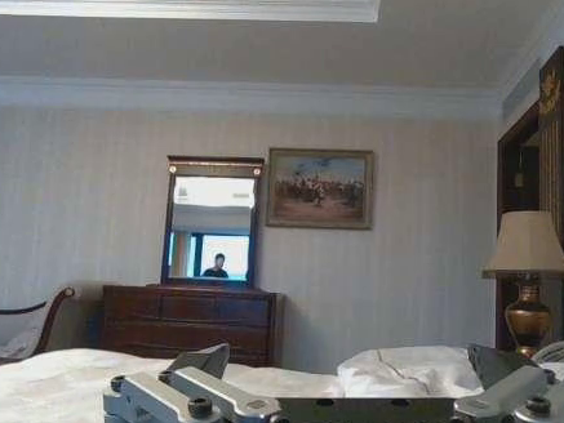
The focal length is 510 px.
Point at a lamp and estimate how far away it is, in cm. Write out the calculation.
Location: (528, 254)
Endpoints: (503, 214), (550, 324)
Apparent size = √((550 - 503)² + (324 - 214)²) = 120 px
Real size ≈ 56.4 cm
Distance from the camera = focal length · real size / apparent size = 510 · 56.4 / 120 = 239.7 cm
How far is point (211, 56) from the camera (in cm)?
344.4
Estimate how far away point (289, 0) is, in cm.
291.3
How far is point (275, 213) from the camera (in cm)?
378.5
